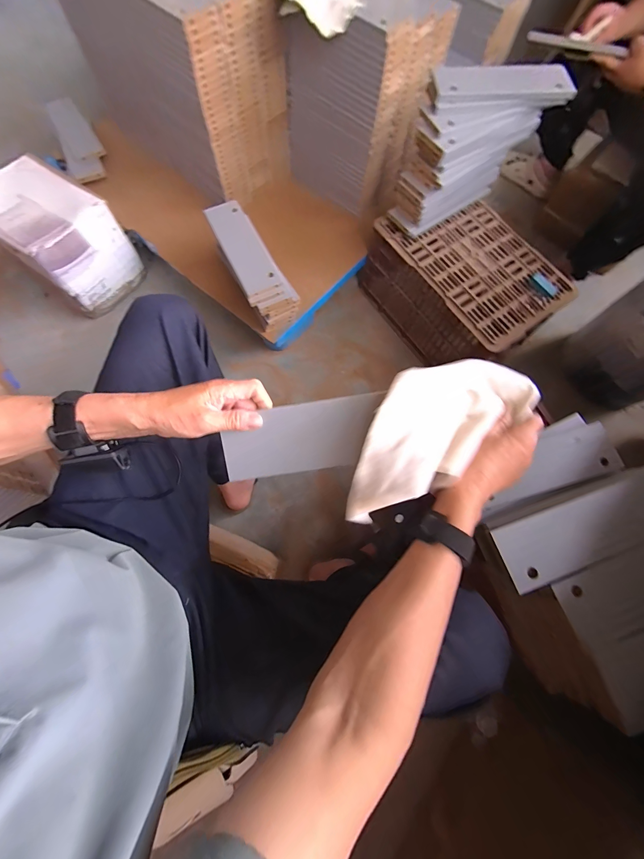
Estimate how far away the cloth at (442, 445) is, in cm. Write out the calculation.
Opposite edges: (346, 520), (517, 371)
Actual size ≈ 24.8 cm
Size in pixels = sqrt((517 - 346)^2 + (520 - 371)^2) = 227 px
Focal length ≈ 320 px
Distance = focal length * actual size / size in pixels = 320 * 24.8 / 227 = 35.0 cm
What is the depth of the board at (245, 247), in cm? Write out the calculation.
Opposite edges: (219, 204), (271, 297)
Actual size ≈ 24.3 cm
Size in pixels = sqrt((271 - 219)^2 + (297 - 204)^2) = 107 px
Distance = focal length * actual size / size in pixels = 320 * 24.3 / 107 = 72.7 cm
